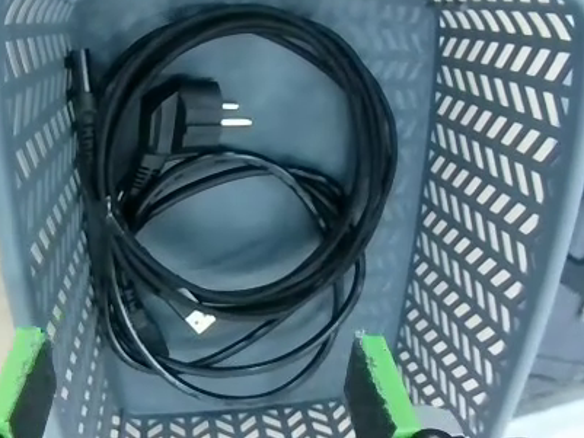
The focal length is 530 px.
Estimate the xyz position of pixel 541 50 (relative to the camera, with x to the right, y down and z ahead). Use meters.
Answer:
(0.111, -0.072, 0.207)

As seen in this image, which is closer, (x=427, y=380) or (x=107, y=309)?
(x=107, y=309)

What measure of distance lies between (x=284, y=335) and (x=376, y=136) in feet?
0.467

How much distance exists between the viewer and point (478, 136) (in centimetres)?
26.0

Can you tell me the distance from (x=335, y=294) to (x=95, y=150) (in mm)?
169

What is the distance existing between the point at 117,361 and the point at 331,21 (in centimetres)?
24.3

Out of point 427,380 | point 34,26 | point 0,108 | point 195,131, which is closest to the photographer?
point 0,108

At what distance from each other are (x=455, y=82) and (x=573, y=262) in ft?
3.888

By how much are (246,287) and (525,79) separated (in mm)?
199

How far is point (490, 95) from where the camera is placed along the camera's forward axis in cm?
24.7

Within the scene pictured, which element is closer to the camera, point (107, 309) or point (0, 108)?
point (0, 108)

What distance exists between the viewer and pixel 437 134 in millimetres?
299

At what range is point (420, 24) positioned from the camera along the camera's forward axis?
0.281 meters

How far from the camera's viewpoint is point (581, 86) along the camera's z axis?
0.187m

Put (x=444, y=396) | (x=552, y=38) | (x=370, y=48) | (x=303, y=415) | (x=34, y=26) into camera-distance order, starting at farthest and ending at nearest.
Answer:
(x=303, y=415), (x=444, y=396), (x=370, y=48), (x=552, y=38), (x=34, y=26)

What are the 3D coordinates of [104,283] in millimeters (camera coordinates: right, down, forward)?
(-103, 36, 279)

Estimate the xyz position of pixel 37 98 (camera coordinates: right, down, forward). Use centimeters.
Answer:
(-9.6, -4.6, 18.1)

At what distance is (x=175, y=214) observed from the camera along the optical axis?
0.961 feet

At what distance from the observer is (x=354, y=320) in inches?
13.82

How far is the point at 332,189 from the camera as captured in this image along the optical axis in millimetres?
300

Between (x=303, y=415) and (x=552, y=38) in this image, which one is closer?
(x=552, y=38)

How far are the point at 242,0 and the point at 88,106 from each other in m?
0.095

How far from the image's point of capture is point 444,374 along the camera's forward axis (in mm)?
305
